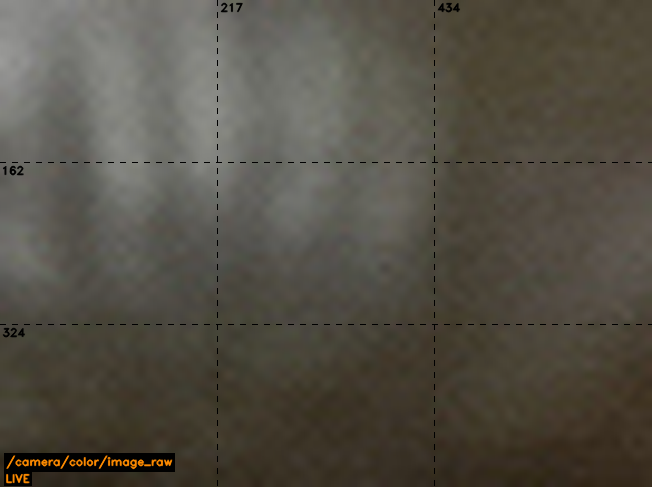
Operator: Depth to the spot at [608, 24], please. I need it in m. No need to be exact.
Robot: about 0.07 metres
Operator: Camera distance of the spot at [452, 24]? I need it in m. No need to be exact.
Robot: about 0.07 metres
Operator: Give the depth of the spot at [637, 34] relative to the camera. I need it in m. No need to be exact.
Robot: about 0.07 metres
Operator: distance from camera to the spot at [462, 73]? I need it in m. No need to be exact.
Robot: about 0.07 metres
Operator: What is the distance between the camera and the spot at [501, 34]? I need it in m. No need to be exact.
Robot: about 0.07 metres
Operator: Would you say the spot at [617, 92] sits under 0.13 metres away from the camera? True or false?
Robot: true
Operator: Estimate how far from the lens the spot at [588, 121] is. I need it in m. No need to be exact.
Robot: about 0.07 metres
